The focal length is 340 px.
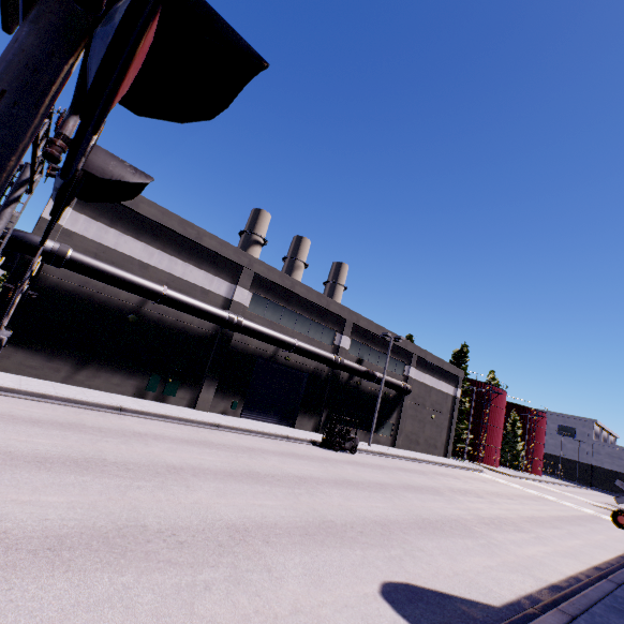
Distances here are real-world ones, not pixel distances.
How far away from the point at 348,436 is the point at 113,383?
15.0 metres

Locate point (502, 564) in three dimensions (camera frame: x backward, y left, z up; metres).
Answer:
(-9.72, -5.29, -7.01)

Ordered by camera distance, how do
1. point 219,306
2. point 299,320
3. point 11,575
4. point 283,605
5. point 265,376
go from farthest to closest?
point 299,320 > point 265,376 > point 219,306 > point 283,605 > point 11,575

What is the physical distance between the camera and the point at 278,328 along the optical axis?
2609 cm

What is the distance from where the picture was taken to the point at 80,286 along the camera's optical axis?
1793 cm

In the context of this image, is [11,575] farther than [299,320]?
No

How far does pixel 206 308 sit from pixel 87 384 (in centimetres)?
729

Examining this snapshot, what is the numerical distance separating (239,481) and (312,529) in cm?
303

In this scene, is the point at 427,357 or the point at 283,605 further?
the point at 427,357

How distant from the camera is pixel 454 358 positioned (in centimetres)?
5278

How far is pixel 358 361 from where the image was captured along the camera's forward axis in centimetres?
3197

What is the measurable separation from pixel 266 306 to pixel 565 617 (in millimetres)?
21501

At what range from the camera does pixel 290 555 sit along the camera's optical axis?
6.72 m

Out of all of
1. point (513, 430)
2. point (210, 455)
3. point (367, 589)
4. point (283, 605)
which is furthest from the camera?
point (513, 430)

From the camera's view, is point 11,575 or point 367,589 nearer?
point 11,575

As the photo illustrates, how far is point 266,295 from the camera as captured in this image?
83.4ft

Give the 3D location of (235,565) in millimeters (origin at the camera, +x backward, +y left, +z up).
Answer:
(-5836, 1285, -4238)

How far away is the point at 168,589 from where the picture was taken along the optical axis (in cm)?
478

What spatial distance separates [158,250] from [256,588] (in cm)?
1897

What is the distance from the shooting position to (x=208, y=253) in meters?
22.5

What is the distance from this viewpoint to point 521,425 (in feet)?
215

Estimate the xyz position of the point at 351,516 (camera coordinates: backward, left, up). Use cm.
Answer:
(-1020, -114, -598)

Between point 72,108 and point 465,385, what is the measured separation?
56.7 meters
